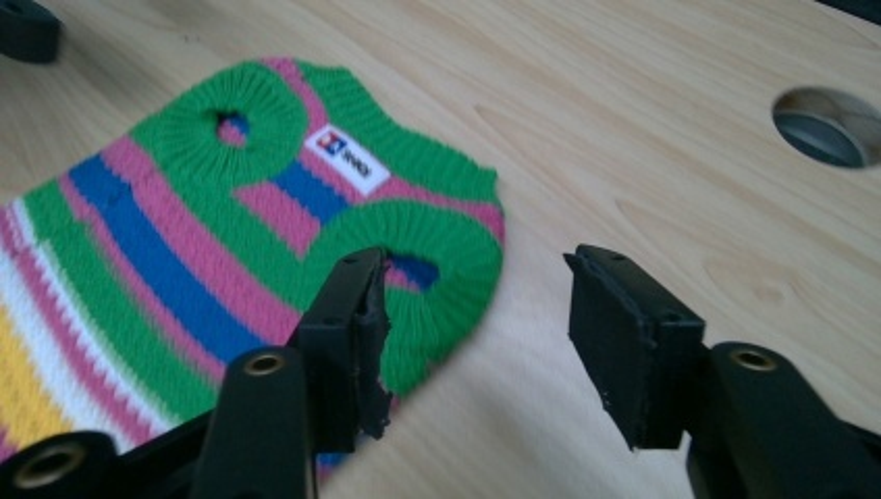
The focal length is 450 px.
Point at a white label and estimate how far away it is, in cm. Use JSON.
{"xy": [331, 144], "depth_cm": 19.0}
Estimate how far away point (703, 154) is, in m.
0.192
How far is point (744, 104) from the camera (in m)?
0.206
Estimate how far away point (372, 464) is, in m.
0.136
